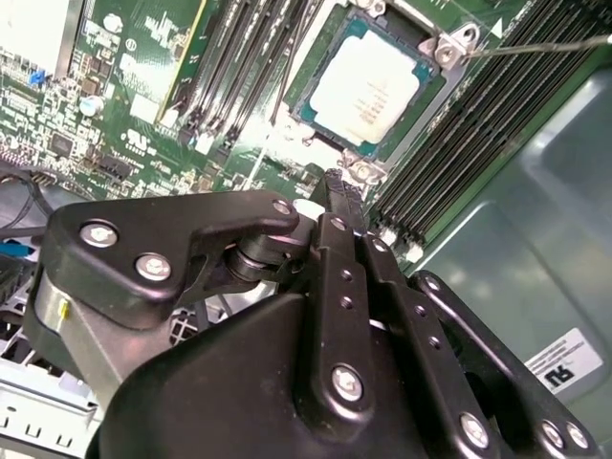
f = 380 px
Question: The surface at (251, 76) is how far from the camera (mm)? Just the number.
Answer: 189

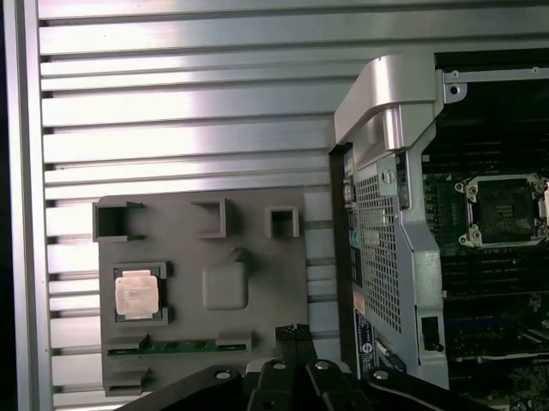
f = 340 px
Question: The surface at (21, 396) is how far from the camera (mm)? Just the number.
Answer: 357

